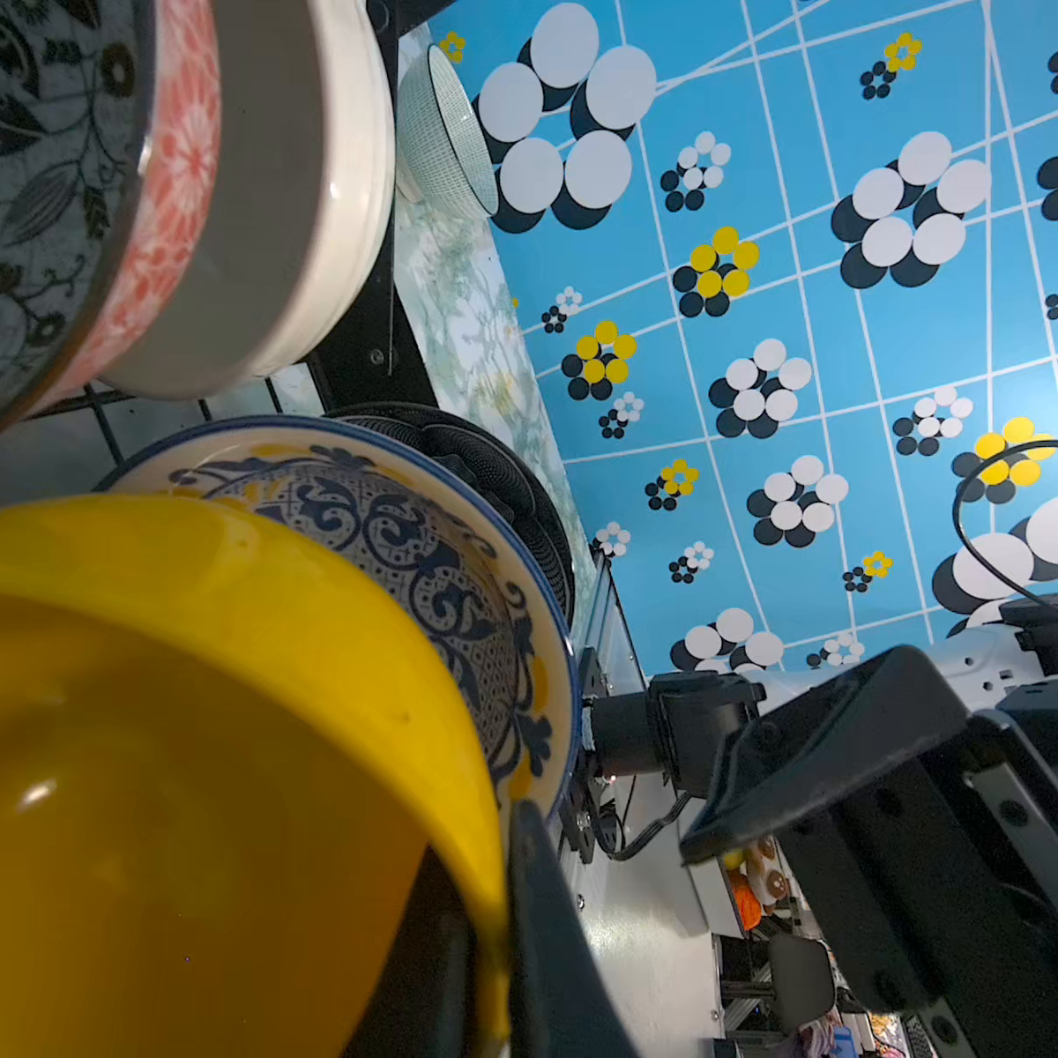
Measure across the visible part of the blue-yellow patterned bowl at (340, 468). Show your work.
Real size ≈ 9.9 cm
Edges: (205, 425), (576, 718)
Size in the image = √((576 - 205)² + (718 - 425)²) = 473 px
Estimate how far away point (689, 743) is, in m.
0.464
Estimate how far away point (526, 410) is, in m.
0.645
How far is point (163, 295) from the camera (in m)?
0.098
